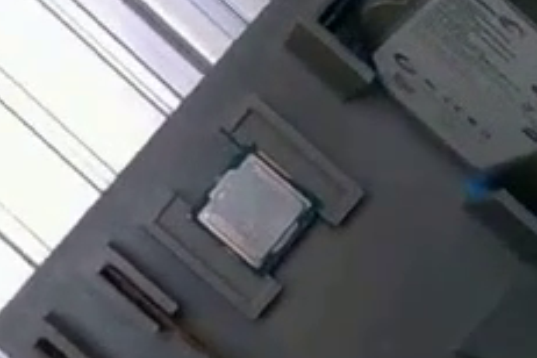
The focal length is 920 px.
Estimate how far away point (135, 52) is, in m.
0.357
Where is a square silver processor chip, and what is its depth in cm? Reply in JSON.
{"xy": [256, 212], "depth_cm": 34.1}
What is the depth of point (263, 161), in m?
0.341
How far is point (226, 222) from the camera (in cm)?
34.1
